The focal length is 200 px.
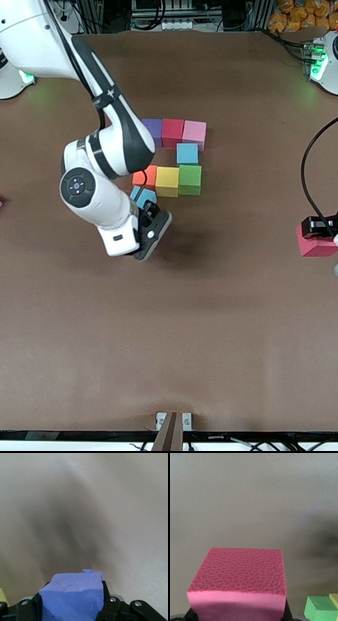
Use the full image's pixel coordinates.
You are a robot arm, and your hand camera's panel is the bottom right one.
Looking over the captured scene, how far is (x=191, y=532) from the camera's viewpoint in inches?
18.05

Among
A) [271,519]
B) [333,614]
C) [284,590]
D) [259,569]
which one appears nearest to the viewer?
[284,590]

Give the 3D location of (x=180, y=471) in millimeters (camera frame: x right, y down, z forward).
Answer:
(-152, -135, 414)

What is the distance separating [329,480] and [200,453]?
0.954 feet

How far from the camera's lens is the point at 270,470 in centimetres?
43.5

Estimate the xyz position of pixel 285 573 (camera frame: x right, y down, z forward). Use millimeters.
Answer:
(81, 95, 522)

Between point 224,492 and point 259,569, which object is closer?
point 259,569

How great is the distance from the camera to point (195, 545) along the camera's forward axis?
0.47 meters

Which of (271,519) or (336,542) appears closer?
(271,519)

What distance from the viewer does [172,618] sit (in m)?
0.12

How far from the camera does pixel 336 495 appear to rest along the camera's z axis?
0.47 metres

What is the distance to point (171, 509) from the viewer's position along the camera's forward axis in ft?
1.44

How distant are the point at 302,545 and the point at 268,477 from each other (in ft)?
0.62

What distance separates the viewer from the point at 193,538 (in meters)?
0.46

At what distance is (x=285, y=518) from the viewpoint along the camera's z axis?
18.64 inches

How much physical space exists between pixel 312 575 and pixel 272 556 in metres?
0.41

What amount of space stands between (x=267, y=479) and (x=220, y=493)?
0.11 meters

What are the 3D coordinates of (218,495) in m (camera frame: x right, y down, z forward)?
(-0.077, -0.091, 0.439)

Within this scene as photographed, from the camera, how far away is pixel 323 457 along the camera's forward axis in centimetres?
44.0

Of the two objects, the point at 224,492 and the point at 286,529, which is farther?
the point at 286,529

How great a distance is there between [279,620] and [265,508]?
1.175 ft

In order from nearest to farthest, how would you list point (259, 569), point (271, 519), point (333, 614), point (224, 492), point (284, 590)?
point (284, 590), point (259, 569), point (224, 492), point (271, 519), point (333, 614)

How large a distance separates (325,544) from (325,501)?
10.8cm
